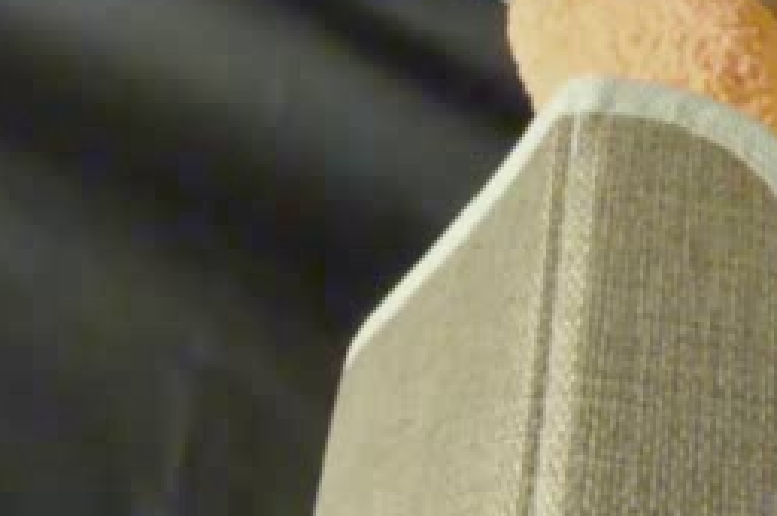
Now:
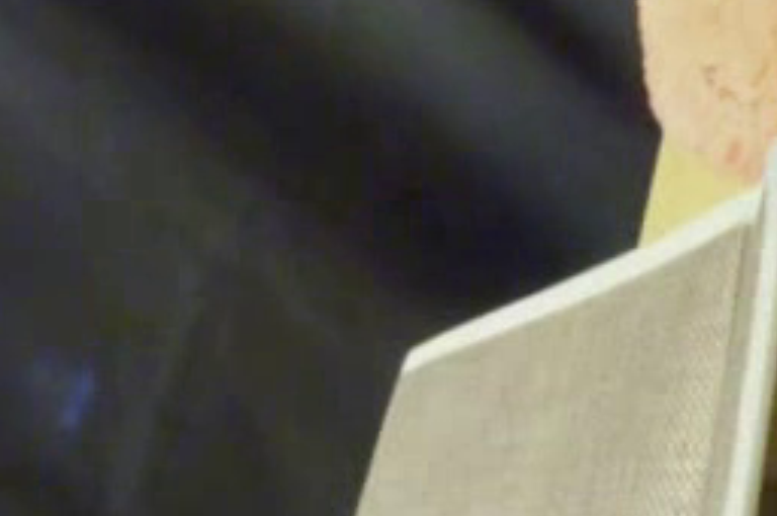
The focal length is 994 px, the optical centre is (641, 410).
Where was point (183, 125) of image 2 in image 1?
[154, 244]
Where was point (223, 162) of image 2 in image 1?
[196, 272]
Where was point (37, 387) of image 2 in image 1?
[60, 498]
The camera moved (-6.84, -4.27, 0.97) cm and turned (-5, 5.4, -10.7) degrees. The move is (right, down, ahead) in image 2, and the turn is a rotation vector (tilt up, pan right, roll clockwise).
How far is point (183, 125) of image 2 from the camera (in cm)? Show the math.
Same point in image 1: (154, 244)
Lens distortion: too large to triangulate
Estimated depth ≈ 58.3 cm
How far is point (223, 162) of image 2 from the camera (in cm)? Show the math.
Same point in image 1: (196, 272)
Lens distortion: too large to triangulate
Estimated depth ≈ 59.7 cm
